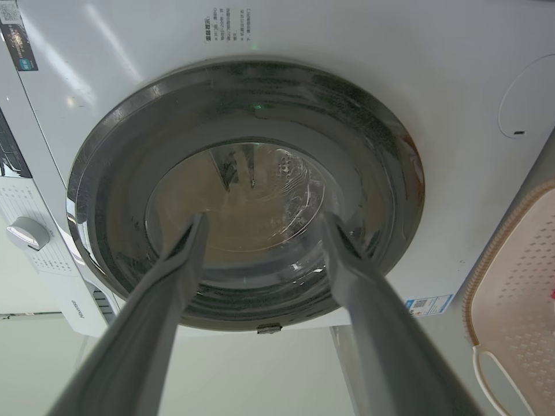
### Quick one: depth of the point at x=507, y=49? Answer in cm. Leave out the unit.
35.6

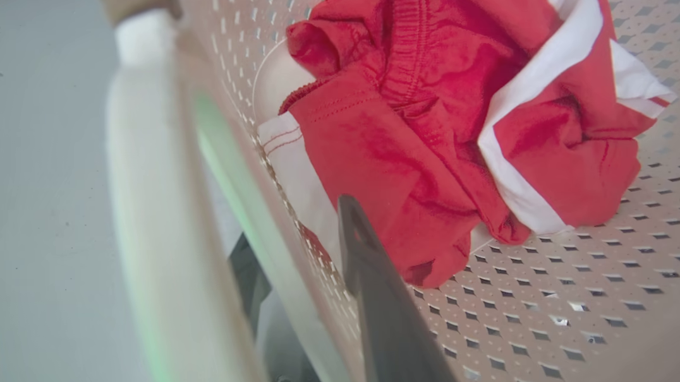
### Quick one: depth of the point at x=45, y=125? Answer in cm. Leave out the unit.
32.7

